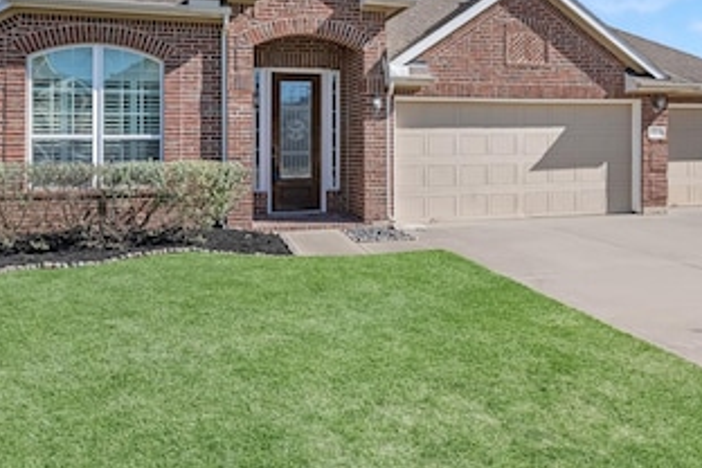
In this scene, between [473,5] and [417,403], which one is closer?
[417,403]

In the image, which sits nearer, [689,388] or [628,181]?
[689,388]

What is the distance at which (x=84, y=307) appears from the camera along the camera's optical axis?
733cm

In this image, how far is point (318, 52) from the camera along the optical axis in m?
13.0

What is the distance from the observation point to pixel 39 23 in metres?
11.0

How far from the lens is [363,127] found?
12.6 metres

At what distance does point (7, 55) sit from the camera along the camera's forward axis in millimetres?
11011

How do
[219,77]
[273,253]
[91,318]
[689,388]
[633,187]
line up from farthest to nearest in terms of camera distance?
[633,187], [219,77], [273,253], [91,318], [689,388]

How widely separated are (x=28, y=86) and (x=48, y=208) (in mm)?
2109

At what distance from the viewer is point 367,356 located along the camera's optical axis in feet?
19.5

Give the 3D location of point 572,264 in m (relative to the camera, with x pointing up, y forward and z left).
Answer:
(-0.38, 9.61, -3.01)

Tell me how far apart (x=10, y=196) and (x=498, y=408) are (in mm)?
7833

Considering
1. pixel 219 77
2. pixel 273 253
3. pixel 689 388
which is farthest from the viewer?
pixel 219 77

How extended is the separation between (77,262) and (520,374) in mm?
6187

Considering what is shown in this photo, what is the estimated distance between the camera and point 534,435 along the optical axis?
4.57 metres

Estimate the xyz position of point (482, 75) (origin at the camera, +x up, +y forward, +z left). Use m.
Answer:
(3.15, 13.54, -2.60)

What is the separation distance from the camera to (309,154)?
14003mm

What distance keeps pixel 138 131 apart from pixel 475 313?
7110mm

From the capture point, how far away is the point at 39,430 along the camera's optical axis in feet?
15.4

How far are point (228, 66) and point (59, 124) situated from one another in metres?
2.84

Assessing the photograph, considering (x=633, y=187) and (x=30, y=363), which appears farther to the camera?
(x=633, y=187)

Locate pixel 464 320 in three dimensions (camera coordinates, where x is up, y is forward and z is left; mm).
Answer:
(-802, 6906, -1097)

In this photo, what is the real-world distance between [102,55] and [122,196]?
260cm
